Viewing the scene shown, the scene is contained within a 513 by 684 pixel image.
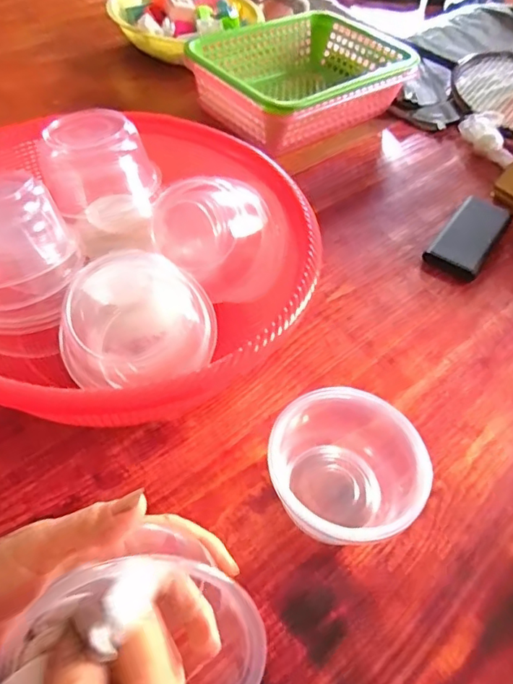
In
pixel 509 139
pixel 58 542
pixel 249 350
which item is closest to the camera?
pixel 58 542

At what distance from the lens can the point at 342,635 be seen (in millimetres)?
379

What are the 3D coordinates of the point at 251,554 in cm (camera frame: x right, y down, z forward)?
(-0.4, 16.0, 40.7)

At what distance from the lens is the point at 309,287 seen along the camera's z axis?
428 millimetres

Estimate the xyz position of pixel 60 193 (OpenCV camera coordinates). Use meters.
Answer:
(-0.190, -0.143, 0.515)

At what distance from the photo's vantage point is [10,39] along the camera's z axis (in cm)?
91.5

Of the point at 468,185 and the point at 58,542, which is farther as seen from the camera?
the point at 468,185

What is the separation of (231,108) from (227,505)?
22.14 inches

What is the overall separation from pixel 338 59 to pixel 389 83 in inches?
6.57

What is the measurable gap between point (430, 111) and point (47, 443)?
75.4 cm

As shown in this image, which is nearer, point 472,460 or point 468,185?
point 472,460

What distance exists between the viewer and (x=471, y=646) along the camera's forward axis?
384mm

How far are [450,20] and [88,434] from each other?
1.08 m

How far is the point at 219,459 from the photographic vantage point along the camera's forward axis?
455 mm

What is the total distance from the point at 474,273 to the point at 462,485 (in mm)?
270

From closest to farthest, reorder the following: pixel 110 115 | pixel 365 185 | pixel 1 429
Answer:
pixel 1 429 → pixel 110 115 → pixel 365 185

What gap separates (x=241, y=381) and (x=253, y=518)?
0.426ft

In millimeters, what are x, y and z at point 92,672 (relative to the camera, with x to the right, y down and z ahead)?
(-65, 131, 212)

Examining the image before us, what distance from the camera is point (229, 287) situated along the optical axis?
1.646ft

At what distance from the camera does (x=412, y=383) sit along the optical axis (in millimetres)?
527

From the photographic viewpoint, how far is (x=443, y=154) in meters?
0.80

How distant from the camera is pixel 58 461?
44.3cm
